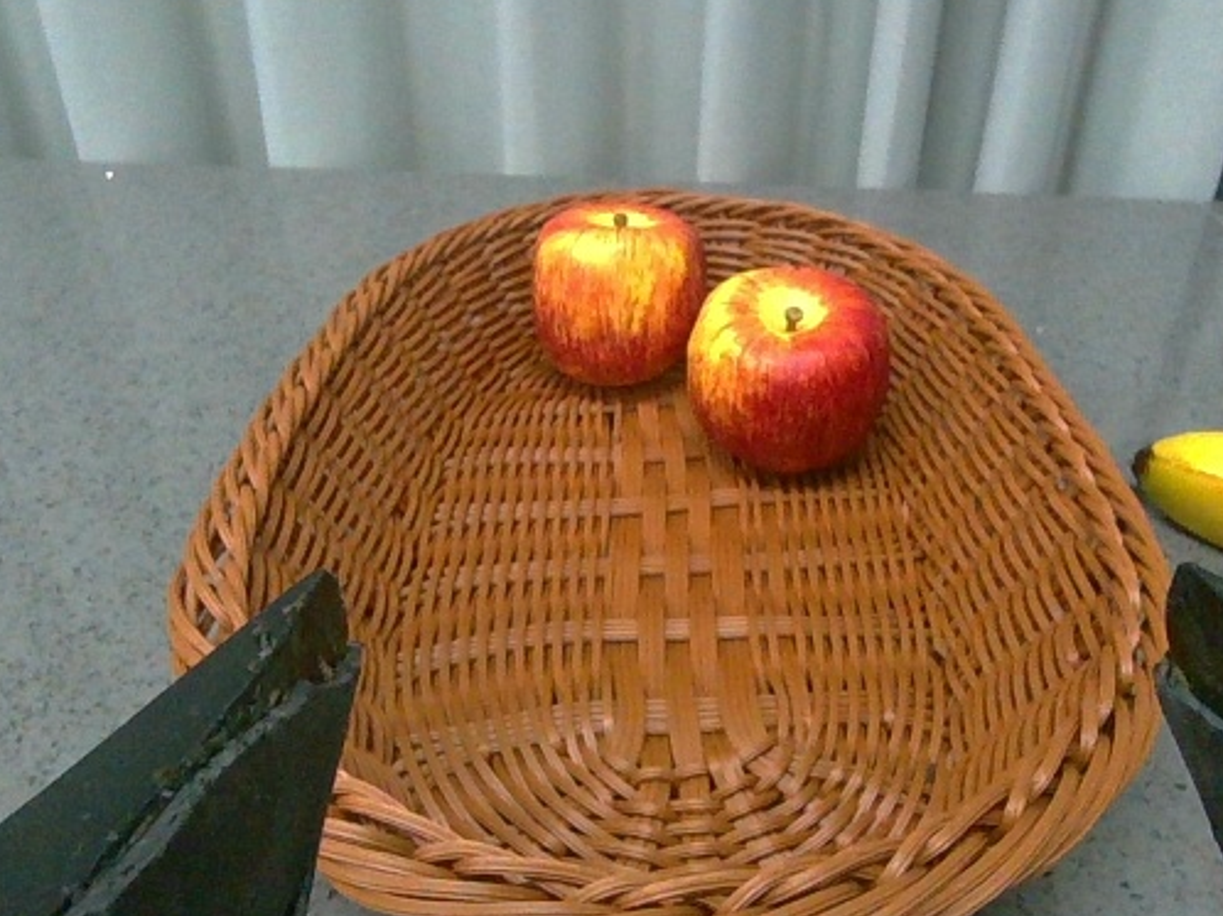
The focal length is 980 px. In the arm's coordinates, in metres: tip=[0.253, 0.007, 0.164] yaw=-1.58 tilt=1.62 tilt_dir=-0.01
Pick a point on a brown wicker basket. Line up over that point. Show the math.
Brown wicker basket: at (686, 698)
Where the gripper would land: below the picture
Offset right in the picture: about 0.004 m
Offset up in the picture: about 0.113 m
Picture right, in the arm's axes = (cos(yaw), sin(yaw)) = (cos(-1.58), sin(-1.58)) = (-0.009, -1.000)
Picture up, in the arm's axes = (-sin(yaw), cos(yaw)) = (1.000, -0.009)
Move = offset right * picture right + offset up * picture up = 0.004 * (-0.009, -1.000) + 0.113 * (1.000, -0.009) = (0.113, -0.005) m
New position = tip + move = (0.253, 0.007) + (0.113, -0.005) = (0.366, 0.002) m
Length of the move = sqrt(0.113^2 + (-0.005)^2) = 0.113 m
Lined up before the move (within 0.02 m)? 0.113 >= 0.02, so no
